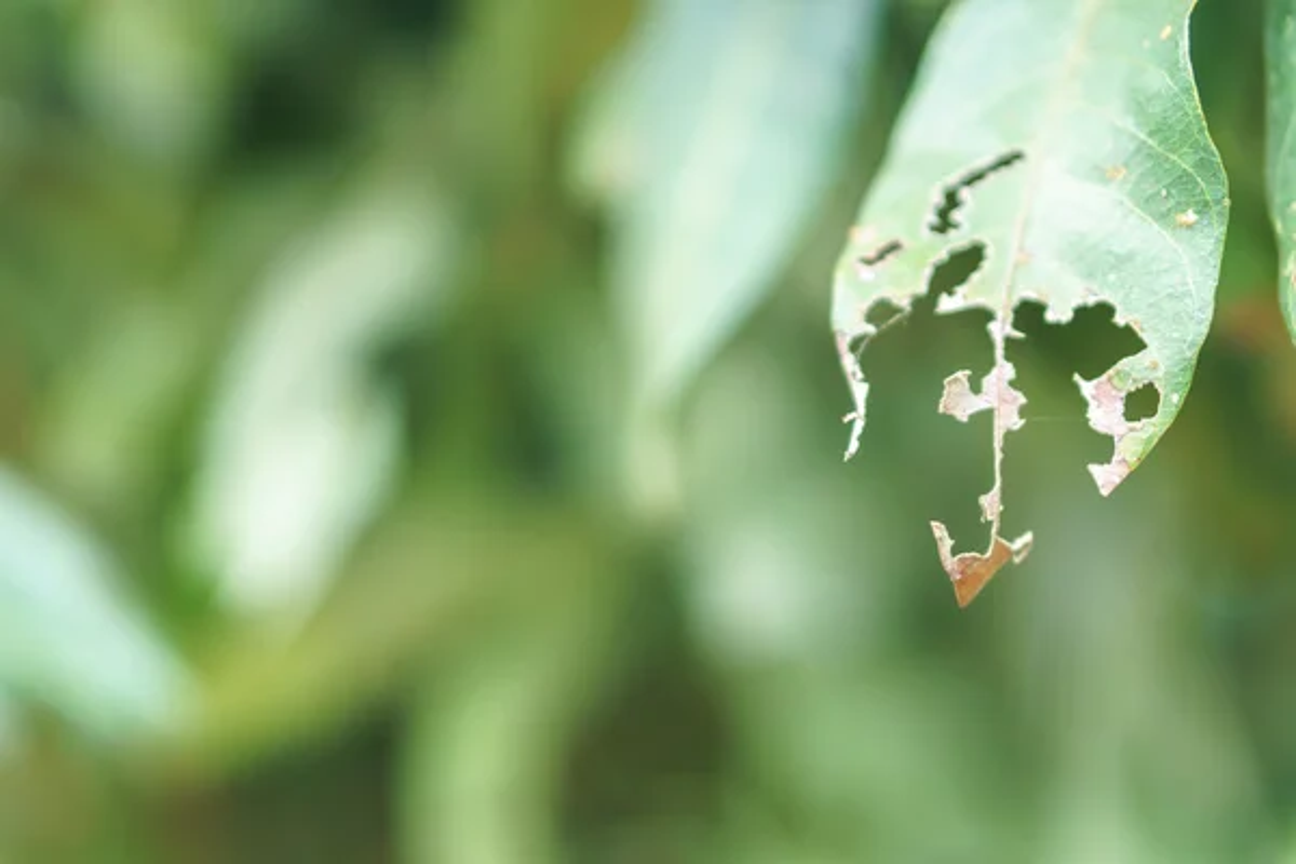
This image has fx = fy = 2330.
So how far away from us is the sunlit leaf at (314,400) in this picture?
Answer:
Approximately 567 mm.
Depth of the brown dried leaf fragment from the viewer?
Answer:
Close to 297 mm.
What is the depth value of the point at (664,137)?
Answer:
The point at (664,137) sits about 433 mm away.
